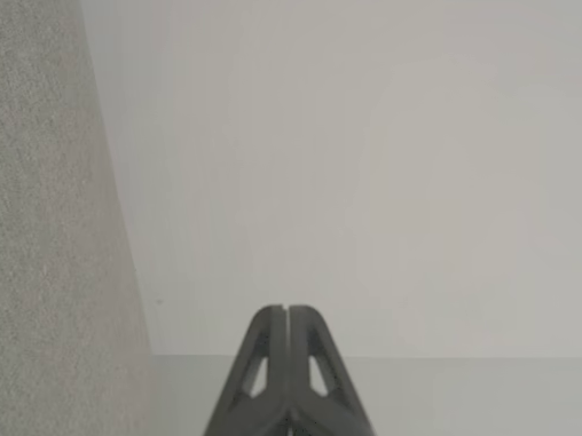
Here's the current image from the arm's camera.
Q1. dist the point at (8, 50) to the point at (52, 372)?
1: 16 centimetres
2: 49 centimetres
3: 28 centimetres
A1. 1

Q2. What distance separates the point at (73, 358) from the camera?
1: 120 centimetres
2: 32 centimetres
3: 62 centimetres
A2. 2

Q3. With the point at (8, 50) as zero, what's the depth of the point at (88, 125)?
1: 7 centimetres
2: 12 centimetres
A3. 2

Q4. what depth is the point at (52, 372) at
1: 29 centimetres
2: 42 centimetres
3: 60 centimetres
A4. 1

